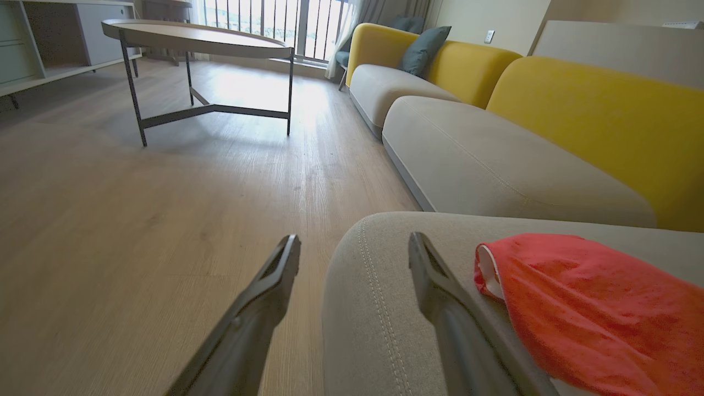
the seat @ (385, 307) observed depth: 1.0ft
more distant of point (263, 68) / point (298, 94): Point (263, 68)
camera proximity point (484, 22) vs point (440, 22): Point (484, 22)
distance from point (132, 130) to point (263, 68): 6.9ft
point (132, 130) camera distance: 4.3ft
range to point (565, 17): 5.0ft
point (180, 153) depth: 3.9ft
